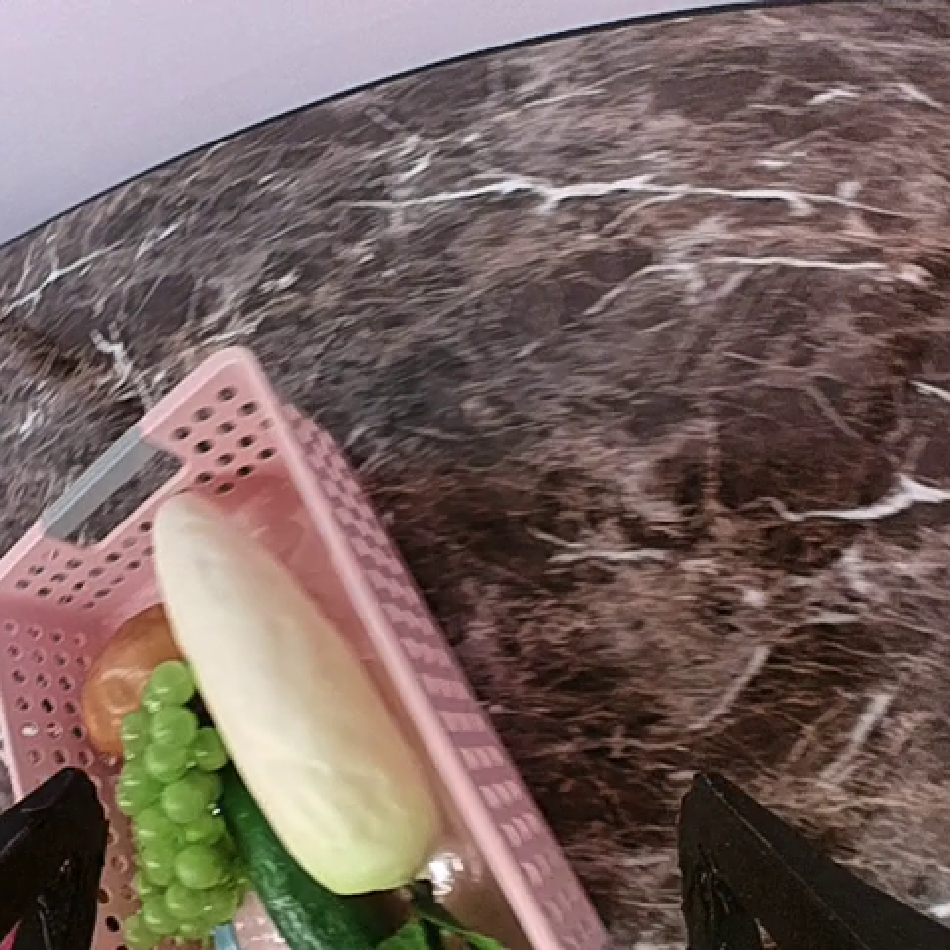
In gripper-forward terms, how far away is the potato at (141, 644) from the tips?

0.165 meters.

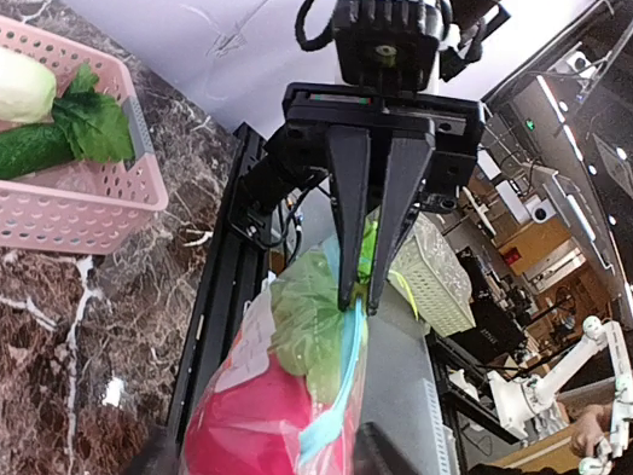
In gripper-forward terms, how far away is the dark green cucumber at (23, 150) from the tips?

0.241 meters.

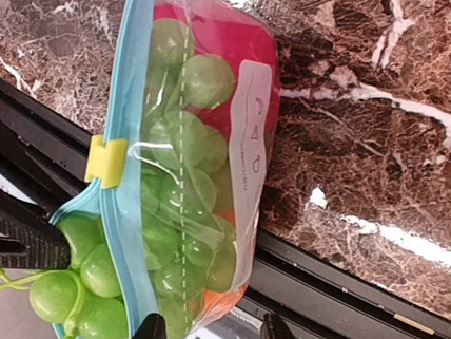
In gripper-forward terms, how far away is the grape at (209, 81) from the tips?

0.053 meters.

